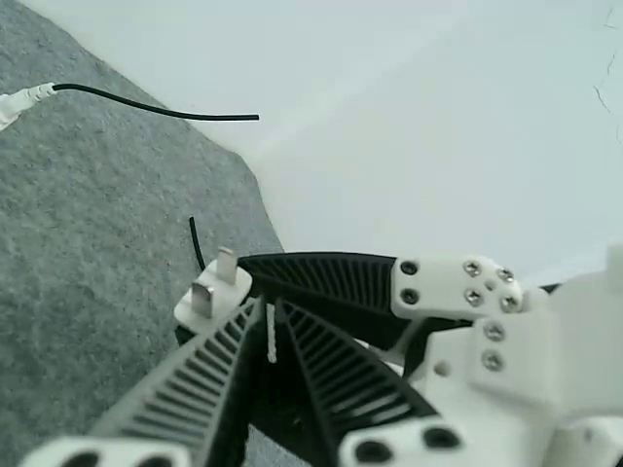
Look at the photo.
- Which one is deeper in the image, point (189, 359) or point (269, 292)?
A. point (269, 292)
B. point (189, 359)
- A
- Tell me how far it is between point (269, 292) and point (307, 327).
A. 10.1 centimetres
B. 5.6 centimetres
- B
- From where the camera stands, is point (307, 327) or point (320, 411) closer?
A. point (320, 411)
B. point (307, 327)
- A
- How far from point (320, 411) is point (515, 228)?
A. 12.2 centimetres
B. 35.5 centimetres
C. 60.6 centimetres
D. 20.8 centimetres
- C
- Point (490, 374) is how far from the camera?
A. 2.7 centimetres
B. 5.7 centimetres
C. 12.0 centimetres
- C
- Could you tell me how far apart point (333, 315) and point (189, 359) really are?
A. 7.3 centimetres
B. 3.3 centimetres
- A
- I want to know how far point (515, 228) is from the camera.
A. 126.1 centimetres
B. 532.0 centimetres
C. 259.0 centimetres
D. 61.4 centimetres
- D
- camera to point (333, 315) distance pls
A. 15.9 centimetres
B. 35.0 centimetres
- A
